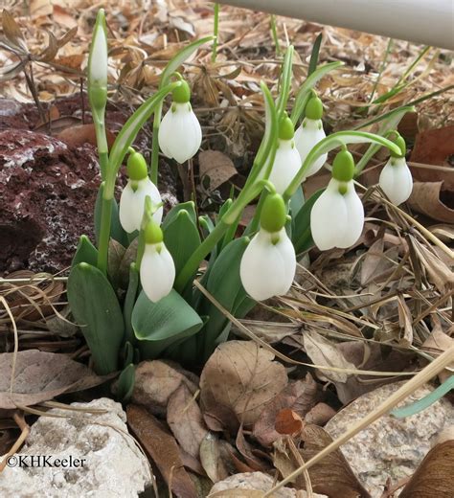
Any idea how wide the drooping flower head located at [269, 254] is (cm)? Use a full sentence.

Edge to edge, the drooping flower head located at [269, 254] spans 1.6 centimeters.

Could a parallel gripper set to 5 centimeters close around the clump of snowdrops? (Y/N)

N

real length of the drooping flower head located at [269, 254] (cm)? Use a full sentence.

Judging from the image, the drooping flower head located at [269, 254] is about 3.4 centimeters long.

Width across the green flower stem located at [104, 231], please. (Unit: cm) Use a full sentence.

Side to side, the width of the green flower stem located at [104, 231] is about 0.3 centimeters.

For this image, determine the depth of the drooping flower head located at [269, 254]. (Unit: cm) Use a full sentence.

Seen from the camera, the drooping flower head located at [269, 254] lies at a depth of 34.2 centimeters.

